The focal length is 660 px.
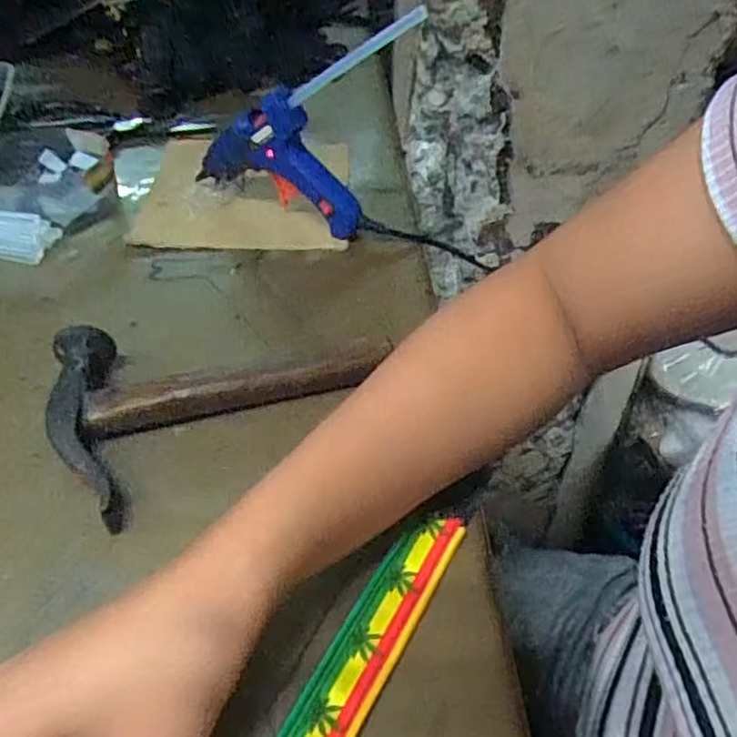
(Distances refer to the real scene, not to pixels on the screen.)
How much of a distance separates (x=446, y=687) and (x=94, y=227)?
403 millimetres

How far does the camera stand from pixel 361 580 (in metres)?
0.29

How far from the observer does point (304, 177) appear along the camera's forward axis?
47.3 cm

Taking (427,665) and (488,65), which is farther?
(488,65)

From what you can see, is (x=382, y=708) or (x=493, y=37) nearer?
(x=382, y=708)

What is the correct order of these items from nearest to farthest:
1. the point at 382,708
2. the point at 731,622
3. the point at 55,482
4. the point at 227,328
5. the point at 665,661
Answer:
the point at 731,622, the point at 665,661, the point at 382,708, the point at 55,482, the point at 227,328

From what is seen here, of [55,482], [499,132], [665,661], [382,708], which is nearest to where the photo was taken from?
[665,661]

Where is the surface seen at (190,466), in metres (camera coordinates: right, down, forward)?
(-0.092, 0.050, 0.340)

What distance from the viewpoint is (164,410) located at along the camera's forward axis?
0.35 m

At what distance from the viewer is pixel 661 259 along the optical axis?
0.873 ft

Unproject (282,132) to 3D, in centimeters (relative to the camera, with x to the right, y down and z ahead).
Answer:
(-6.0, -16.6, 46.5)

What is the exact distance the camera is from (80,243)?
0.48 metres

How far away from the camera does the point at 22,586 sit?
0.30 metres

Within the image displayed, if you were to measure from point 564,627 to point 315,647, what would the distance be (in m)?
0.22

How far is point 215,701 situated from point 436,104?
1.507ft

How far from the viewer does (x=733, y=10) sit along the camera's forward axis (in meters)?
0.44

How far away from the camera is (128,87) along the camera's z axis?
0.77 metres

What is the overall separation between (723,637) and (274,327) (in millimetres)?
307

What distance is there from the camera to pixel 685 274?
0.862 ft

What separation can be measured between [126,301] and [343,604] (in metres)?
0.26

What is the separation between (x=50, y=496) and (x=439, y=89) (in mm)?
396

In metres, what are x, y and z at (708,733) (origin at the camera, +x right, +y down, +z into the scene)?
(0.089, 0.096, 0.174)

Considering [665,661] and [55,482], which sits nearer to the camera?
[665,661]
